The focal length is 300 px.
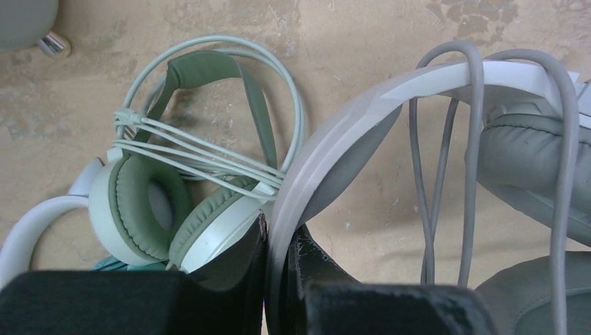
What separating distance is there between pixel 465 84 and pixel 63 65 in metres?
0.400

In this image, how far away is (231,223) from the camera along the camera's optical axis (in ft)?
0.743

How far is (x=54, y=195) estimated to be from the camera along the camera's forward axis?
0.336 meters

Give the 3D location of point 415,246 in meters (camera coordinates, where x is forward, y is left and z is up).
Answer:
(0.309, -0.120, -0.079)

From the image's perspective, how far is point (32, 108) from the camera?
333 mm

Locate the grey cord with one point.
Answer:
[474, 160]

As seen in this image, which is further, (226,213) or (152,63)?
(152,63)

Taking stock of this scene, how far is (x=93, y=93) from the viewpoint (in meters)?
0.327

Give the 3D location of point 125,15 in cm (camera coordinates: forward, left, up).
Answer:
(32.0, 19.0, 16.7)

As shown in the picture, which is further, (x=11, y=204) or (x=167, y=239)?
(x=11, y=204)

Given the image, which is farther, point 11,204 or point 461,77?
point 11,204

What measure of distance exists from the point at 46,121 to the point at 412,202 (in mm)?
411

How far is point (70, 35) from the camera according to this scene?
326mm

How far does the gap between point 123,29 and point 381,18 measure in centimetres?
27.5

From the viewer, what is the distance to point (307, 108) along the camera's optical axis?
31.1cm

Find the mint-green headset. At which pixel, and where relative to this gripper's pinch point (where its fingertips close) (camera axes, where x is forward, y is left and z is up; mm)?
(150, 202), offset (98, 116, -2)

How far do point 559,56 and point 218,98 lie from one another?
13.56 inches

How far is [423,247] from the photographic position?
308 mm

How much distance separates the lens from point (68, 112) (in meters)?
0.330
